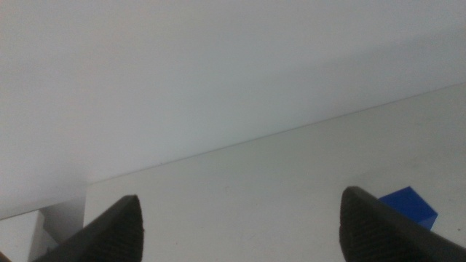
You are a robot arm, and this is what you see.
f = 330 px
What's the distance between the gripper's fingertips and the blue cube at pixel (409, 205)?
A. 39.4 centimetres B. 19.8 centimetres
A. 39.4 centimetres
